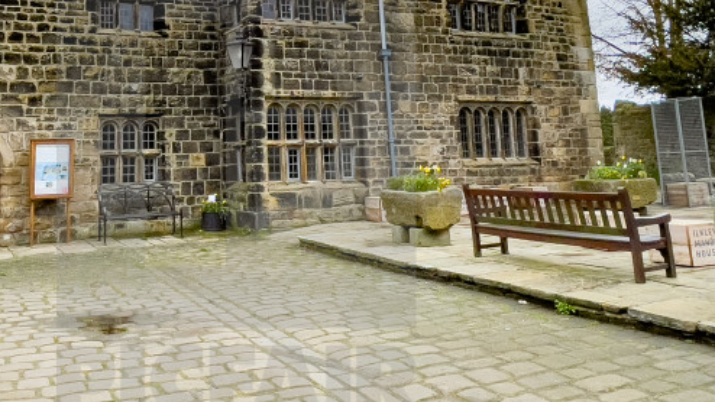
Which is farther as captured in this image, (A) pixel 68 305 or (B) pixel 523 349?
(A) pixel 68 305

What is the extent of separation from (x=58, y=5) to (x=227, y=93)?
4259 millimetres

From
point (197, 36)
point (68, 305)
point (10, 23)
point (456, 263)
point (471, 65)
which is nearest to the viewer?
point (68, 305)

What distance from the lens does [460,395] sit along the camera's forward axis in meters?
4.38

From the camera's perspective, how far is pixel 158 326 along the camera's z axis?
19.5 feet

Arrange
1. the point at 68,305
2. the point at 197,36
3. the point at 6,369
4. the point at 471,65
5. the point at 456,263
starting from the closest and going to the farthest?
the point at 6,369 → the point at 68,305 → the point at 456,263 → the point at 197,36 → the point at 471,65

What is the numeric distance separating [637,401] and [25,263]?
8.64 metres

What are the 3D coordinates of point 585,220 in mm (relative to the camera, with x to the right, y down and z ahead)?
(2484, 145, 7717)

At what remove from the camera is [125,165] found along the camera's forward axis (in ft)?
41.8

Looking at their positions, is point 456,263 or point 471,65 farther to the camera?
point 471,65

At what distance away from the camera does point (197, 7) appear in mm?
13499

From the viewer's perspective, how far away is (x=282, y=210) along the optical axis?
13.4 metres

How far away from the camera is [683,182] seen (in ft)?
53.7

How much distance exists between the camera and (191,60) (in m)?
13.4

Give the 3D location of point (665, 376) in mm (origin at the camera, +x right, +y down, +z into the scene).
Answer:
(1985, 1126, 4832)

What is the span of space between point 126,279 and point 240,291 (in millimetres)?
1867

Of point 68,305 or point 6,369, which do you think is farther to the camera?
point 68,305

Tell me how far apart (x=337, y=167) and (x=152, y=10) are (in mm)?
5645

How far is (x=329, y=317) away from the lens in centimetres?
634

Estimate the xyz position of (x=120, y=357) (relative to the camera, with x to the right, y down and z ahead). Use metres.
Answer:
(-1.97, 1.28, 4.94)

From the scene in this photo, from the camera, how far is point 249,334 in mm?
5702

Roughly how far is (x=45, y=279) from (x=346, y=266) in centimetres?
429

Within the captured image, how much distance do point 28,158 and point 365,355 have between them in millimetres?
9378
